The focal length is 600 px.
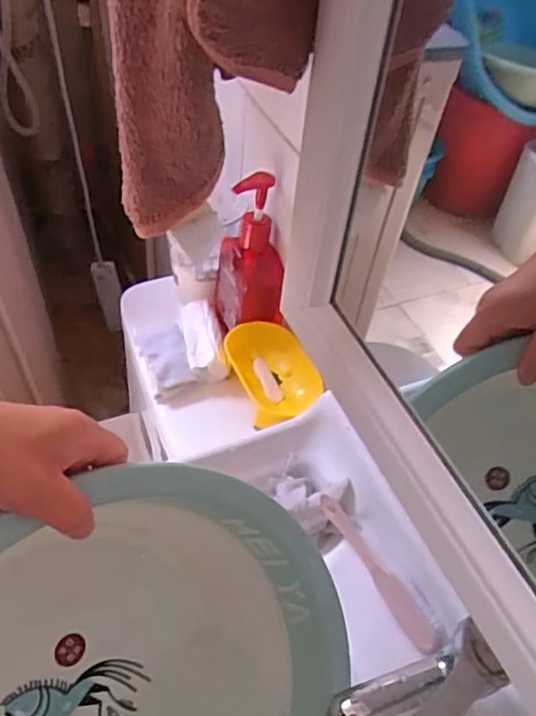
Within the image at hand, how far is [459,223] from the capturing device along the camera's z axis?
2.410 metres

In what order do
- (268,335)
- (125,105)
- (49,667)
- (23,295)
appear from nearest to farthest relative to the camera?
(125,105) → (49,667) → (268,335) → (23,295)

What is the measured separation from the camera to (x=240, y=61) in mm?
273

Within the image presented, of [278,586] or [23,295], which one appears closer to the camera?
[278,586]

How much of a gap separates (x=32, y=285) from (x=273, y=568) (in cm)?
91.0

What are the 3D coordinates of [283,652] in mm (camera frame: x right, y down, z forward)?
(13, 254, 509)

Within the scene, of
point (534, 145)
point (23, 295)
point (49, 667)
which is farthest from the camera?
point (534, 145)

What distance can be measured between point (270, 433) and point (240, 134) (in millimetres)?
431

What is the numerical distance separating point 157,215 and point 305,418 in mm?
365

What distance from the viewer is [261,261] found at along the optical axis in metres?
0.765

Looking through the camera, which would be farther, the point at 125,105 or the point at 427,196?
the point at 427,196

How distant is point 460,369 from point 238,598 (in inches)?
10.66

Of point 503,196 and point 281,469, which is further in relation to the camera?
point 503,196

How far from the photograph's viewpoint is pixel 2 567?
0.438 metres

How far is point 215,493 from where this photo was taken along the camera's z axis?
423mm

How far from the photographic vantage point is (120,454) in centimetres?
37.9

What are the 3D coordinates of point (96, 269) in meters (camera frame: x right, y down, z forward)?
(-0.426, -0.220, 1.498)

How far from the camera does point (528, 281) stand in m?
0.461

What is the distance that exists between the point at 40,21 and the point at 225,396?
4.569 feet

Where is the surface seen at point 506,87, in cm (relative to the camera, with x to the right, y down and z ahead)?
(79.4, -89.9, 201.4)

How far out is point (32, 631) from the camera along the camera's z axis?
0.451m

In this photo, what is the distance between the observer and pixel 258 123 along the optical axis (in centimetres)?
82.4

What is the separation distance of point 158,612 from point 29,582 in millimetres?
112
